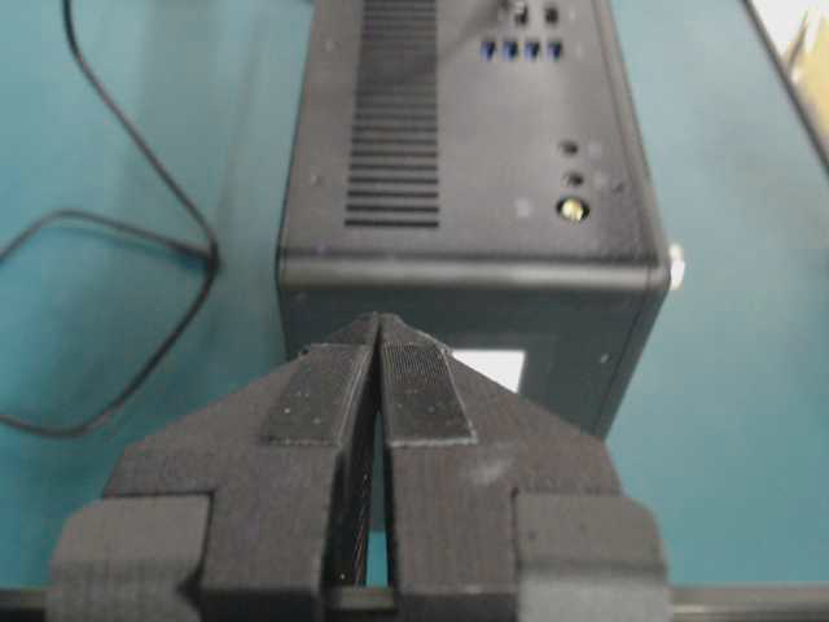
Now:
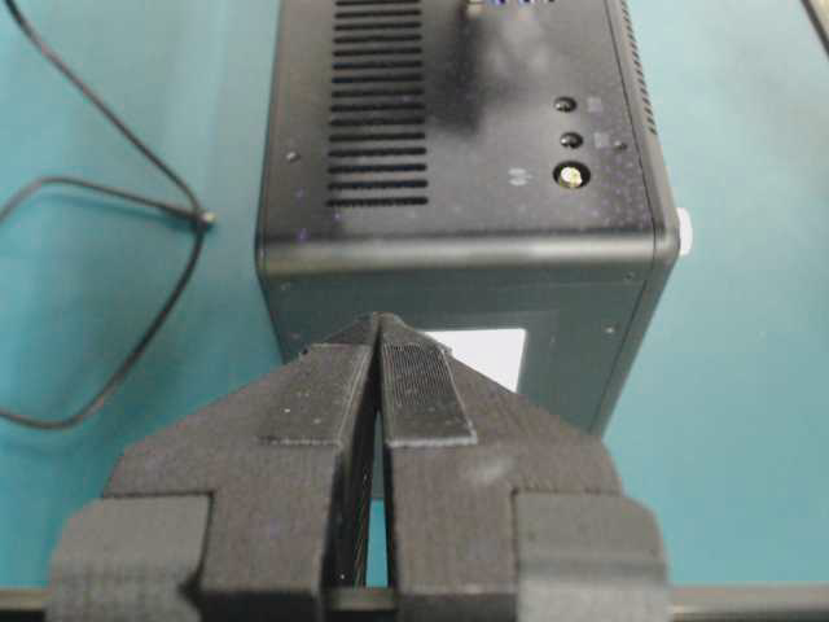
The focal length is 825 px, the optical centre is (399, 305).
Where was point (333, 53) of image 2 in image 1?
[356, 93]
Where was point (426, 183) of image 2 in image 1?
[438, 209]
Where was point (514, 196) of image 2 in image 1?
[520, 225]
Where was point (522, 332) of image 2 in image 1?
[522, 353]
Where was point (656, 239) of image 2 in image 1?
[649, 270]
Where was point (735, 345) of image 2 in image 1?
[720, 401]
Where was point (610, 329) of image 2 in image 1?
[604, 358]
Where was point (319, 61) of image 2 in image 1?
[343, 98]
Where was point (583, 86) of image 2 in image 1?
[585, 132]
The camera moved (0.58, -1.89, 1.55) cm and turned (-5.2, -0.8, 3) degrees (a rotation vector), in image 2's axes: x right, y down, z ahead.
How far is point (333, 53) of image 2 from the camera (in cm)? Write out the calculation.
Same point in image 1: (356, 93)
Lens distortion: small
With the camera's turn undone = (356, 93) rotated by (5.2, 0.8, -3) degrees = (353, 14)
Shift in y = 14 - 53 = -39 px
Pixels from centre = 14 - 305 = -291 px
Depth = (focal length × move down - pixels from centre × move ahead) / shift = (825 × (-1.89) - (-291) × 1.55) / (-39) = (-1559.25 - (-451.05)) / (-39) = -1108.2 / (-39) = 28.4 cm
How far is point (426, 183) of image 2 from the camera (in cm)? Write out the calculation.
Same point in image 1: (438, 209)
Lens distortion: small
With the camera's turn undone = (438, 209) rotated by (5.2, 0.8, -3) degrees = (443, 130)
Shift in y = 130 - 183 = -53 px
Pixels from centre = 130 - 305 = -175 px
Depth = (focal length × move down - pixels from centre × move ahead) / shift = (825 × (-1.89) - (-175) × 1.55) / (-53) = (-1559.25 - (-271.25)) / (-53) = -1288 / (-53) = 24.3 cm
